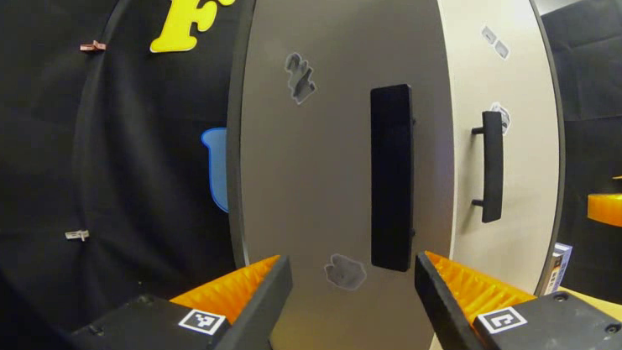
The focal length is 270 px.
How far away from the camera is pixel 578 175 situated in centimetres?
71.5

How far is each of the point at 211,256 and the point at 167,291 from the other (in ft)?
0.91

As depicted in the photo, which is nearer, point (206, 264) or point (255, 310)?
point (255, 310)

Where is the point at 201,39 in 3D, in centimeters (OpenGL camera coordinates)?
(-40.1, 50.5, -76.5)

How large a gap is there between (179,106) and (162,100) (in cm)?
6.8

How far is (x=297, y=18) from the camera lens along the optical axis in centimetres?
28.7

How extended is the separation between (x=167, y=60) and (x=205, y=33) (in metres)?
0.17

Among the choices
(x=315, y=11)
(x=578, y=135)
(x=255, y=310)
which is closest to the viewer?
(x=255, y=310)

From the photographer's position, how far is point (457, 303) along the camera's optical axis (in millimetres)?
95

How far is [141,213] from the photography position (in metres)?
0.79

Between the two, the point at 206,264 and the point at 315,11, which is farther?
the point at 206,264

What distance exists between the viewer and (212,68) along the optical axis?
0.79m

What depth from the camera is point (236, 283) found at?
12.9 cm

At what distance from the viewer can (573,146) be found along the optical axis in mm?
732

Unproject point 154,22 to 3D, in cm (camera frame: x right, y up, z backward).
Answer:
(-61.2, 58.5, -71.5)

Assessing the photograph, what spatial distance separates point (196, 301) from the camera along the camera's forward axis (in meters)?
0.11

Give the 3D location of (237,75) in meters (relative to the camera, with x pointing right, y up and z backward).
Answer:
(-0.115, 0.163, -0.366)

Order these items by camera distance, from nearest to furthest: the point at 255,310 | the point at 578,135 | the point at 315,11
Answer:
the point at 255,310 → the point at 315,11 → the point at 578,135

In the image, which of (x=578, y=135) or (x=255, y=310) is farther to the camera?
(x=578, y=135)

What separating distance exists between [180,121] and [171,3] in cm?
53.1

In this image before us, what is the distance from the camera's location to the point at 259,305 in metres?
0.11

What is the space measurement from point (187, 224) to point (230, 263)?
0.660 ft

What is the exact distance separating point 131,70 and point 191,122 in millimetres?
332
